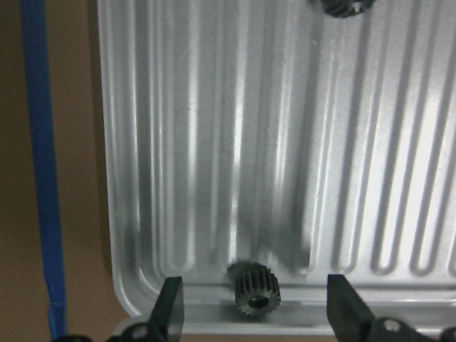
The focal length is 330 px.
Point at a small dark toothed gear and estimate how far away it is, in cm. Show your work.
Location: (257, 291)
Opposite edges: (256, 263), (258, 316)
Apparent span = sqrt((258 - 256)**2 + (316 - 263)**2) = 53 px
Actual span ~ 2.5 cm
Distance = focal length * actual span / apparent span = 330 * 2.5 / 53 = 15.6 cm
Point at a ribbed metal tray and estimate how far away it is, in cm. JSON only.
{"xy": [281, 133], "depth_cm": 14.8}
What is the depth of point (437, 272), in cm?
16.8
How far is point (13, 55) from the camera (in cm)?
13.7
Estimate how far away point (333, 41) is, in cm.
13.9
